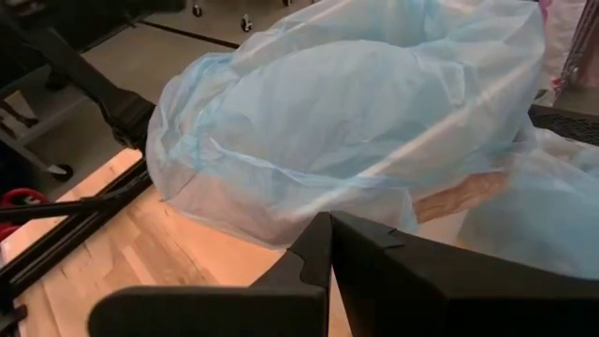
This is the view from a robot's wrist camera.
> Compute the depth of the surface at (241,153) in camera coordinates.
0.160 meters.
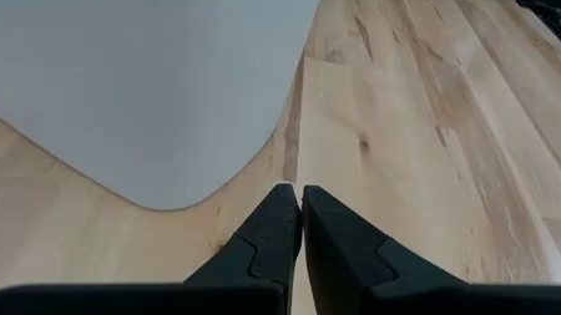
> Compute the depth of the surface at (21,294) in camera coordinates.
0.034 meters.
